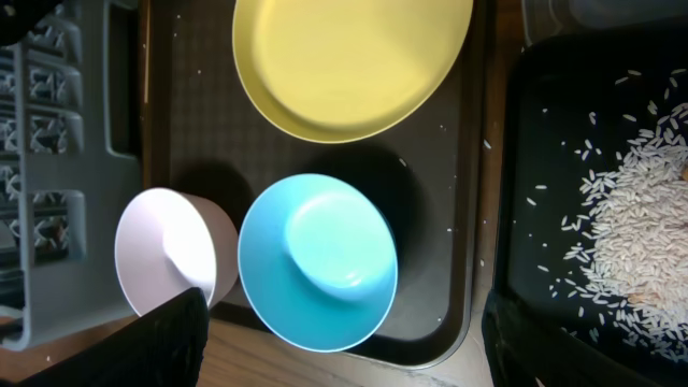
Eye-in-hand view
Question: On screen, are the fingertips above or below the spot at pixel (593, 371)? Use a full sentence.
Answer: In the image, the fingertips are above the spot at pixel (593, 371).

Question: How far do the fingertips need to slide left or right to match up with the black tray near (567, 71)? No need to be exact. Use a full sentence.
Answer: The horizontal offset in the image from the tool tip to the black tray near (567, 71) is 6 in to the right.

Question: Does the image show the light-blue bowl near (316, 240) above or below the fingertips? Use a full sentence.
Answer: The light-blue bowl near (316, 240) appears above the fingertips in the image.

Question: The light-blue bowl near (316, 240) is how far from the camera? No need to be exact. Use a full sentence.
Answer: The z-distance from the camera to the light-blue bowl is 11 in.

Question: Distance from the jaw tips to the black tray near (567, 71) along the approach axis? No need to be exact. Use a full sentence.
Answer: In the pointing direction, the distance still to close between the jaws and the black tray near (567, 71) is 6 in.

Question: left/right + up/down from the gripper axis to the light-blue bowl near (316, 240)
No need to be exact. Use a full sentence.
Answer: To line the gripper up with the light-blue bowl near (316, 240) in its own frame, it should move 1 in to the left and 3 in down.

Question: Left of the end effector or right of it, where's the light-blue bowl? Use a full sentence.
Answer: Measured against the claw, the light-blue bowl lies left.

